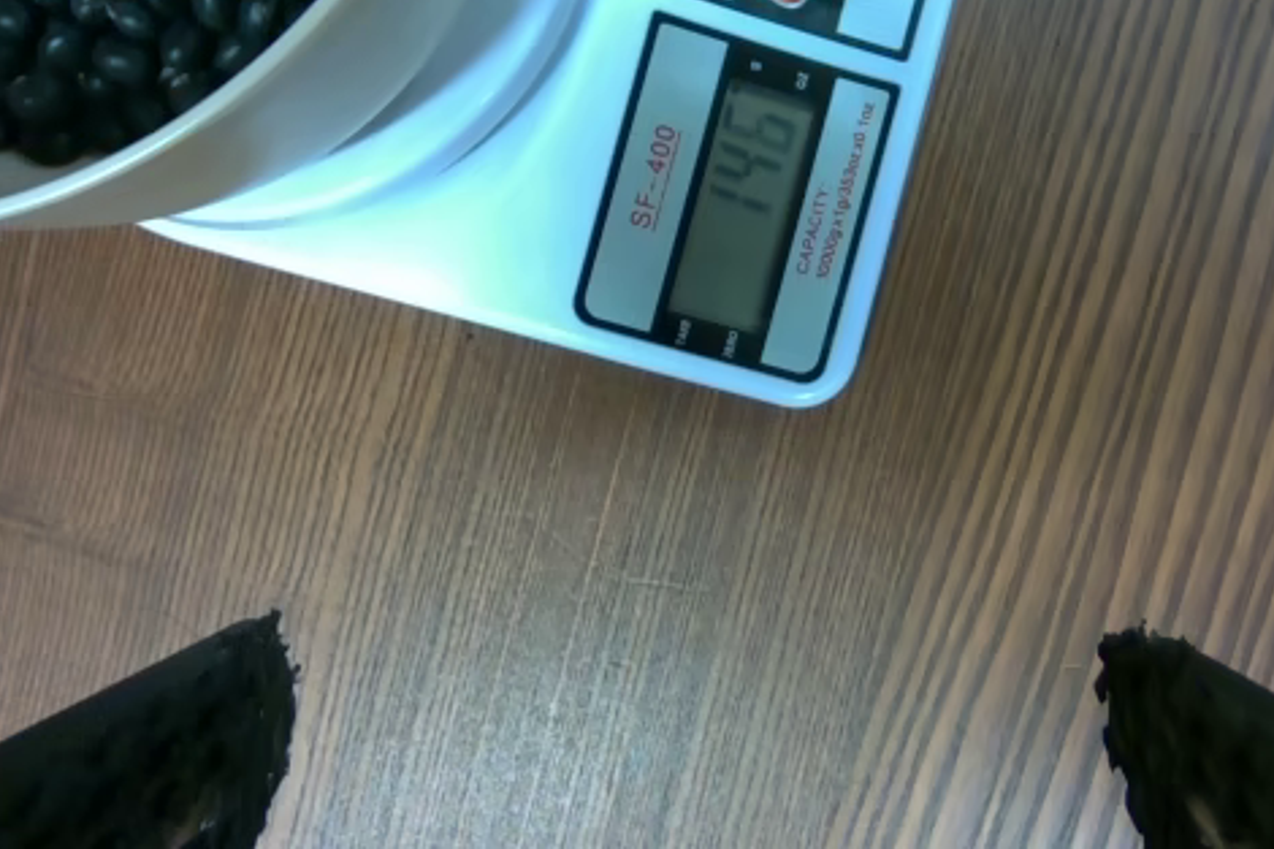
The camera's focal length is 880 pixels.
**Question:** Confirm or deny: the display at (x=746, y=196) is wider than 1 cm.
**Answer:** yep

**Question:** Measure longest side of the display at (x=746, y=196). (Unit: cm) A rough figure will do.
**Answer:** about 5 cm

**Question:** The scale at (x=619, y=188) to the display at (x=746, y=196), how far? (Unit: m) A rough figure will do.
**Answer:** about 0.03 m

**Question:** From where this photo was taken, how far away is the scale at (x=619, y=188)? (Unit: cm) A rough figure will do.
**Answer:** about 19 cm

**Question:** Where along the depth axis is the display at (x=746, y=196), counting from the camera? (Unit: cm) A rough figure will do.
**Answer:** about 19 cm

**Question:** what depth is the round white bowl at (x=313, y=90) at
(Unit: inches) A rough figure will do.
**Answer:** about 5 in

